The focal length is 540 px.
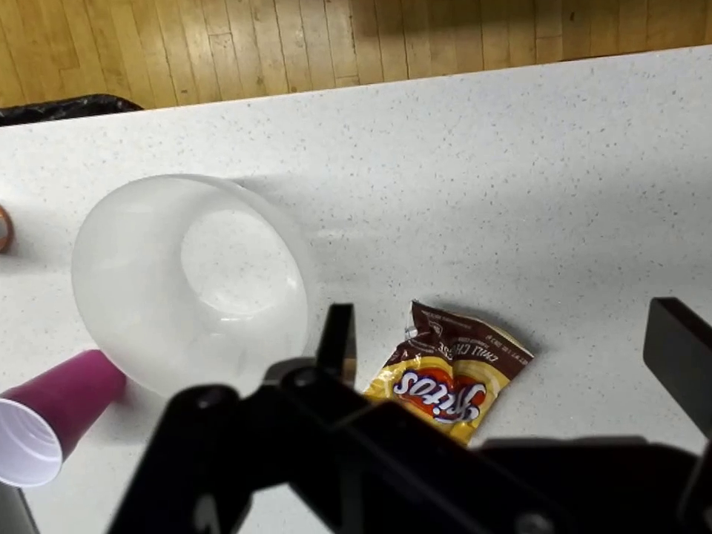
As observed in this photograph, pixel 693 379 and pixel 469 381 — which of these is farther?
pixel 469 381

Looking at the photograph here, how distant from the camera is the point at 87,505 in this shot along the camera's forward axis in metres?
0.675

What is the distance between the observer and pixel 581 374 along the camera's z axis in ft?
1.620

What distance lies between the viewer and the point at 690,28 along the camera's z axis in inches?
44.78

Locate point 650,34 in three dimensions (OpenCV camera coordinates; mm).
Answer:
(658, -521, 1158)

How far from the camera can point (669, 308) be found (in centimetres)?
14.1

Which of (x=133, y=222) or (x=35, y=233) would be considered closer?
(x=133, y=222)

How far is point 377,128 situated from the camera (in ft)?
1.496

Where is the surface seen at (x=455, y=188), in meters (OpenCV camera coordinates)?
(0.086, -0.068, 0.459)

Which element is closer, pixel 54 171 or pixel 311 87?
pixel 54 171

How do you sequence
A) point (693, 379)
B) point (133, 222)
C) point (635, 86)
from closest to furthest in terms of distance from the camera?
1. point (693, 379)
2. point (635, 86)
3. point (133, 222)

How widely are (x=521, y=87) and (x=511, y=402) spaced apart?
29.2cm

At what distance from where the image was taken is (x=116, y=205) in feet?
1.442

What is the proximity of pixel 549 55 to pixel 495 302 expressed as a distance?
95.2 cm

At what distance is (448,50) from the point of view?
49.49 inches

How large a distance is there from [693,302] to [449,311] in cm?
21.2

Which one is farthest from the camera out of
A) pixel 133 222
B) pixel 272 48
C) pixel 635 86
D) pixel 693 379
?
pixel 272 48

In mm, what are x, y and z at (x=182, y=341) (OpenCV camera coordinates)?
(-164, 71, 532)

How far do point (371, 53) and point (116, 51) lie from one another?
65.5 cm

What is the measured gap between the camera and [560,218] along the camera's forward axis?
0.450 metres

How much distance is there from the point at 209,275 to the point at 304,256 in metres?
0.135

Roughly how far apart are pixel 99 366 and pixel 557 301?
455mm

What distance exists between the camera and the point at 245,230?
0.508 metres
